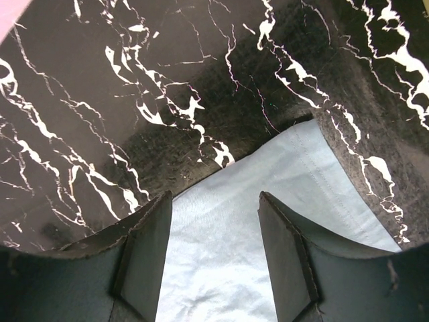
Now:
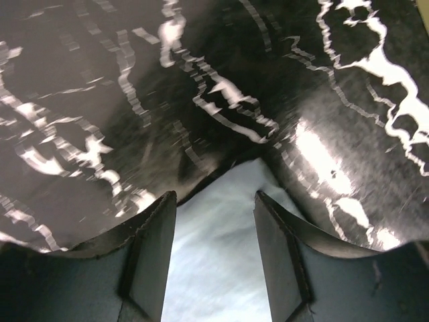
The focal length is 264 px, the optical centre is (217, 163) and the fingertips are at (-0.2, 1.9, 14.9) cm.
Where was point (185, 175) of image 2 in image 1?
[256, 131]
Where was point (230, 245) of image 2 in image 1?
[283, 188]
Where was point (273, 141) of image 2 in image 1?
[326, 107]
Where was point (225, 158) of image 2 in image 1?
[289, 118]
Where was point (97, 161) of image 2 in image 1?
[192, 116]
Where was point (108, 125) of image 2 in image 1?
[207, 89]
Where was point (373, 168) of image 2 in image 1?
[396, 133]
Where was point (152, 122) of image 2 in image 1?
[240, 89]
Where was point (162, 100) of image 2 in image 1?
[250, 73]
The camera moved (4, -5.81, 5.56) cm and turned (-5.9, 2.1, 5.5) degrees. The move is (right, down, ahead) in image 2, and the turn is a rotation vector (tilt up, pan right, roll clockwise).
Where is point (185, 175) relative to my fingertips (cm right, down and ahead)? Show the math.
Match in image 1: (256, 131)
Lens distortion: small
Without the rotation = (256, 131) rotated by (5.9, -2.1, -5.5) degrees = (242, 100)
Parallax in y = 100 - 175 = -75 px
Pixels from centre = 100 - 163 = -63 px
Depth = (focal length · move down - pixels from centre · move ahead) / parallax = (264 · (-5.81) - (-63) · 5.56) / (-75) = (-1533.84 - (-350.28)) / (-75) = -1183.56 / (-75) = 15.8 cm
Right of the camera = (x - centre x) · depth / focal length = (185 - 217) · 15.8 / 264 = -1.9 cm
Down from the camera = (y - centre y) · depth / focal length = (175 - 163) · 15.8 / 264 = 0.7 cm
From the fingertips = (right, down, depth) - fingertips = (-1.9, 0.7, 15.8) - (-0.2, 1.9, 14.9) = (-1.7, -1.2, 0.9) cm
Between the fingers? maybe
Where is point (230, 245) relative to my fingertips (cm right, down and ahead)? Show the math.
Match in image 1: (283, 188)
Lens distortion: small
Without the rotation = (283, 188) rotated by (5.9, -2.1, -5.5) degrees = (273, 155)
Parallax in y = 155 - 245 = -90 px
Pixels from centre = 155 - 163 = -8 px
Depth = (focal length · move down - pixels from centre · move ahead) / parallax = (264 · (-5.81) - (-8) · 5.56) / (-90) = (-1533.84 - (-44.48)) / (-90) = -1489.36 / (-90) = 16.5 cm
Right of the camera = (x - centre x) · depth / focal length = (230 - 217) · 16.5 / 264 = 0.8 cm
Down from the camera = (y - centre y) · depth / focal length = (245 - 163) · 16.5 / 264 = 5.1 cm
From the fingertips = (right, down, depth) - fingertips = (0.8, 5.1, 16.5) - (-0.2, 1.9, 14.9) = (1.0, 3.2, 1.6) cm
Between the fingers? no
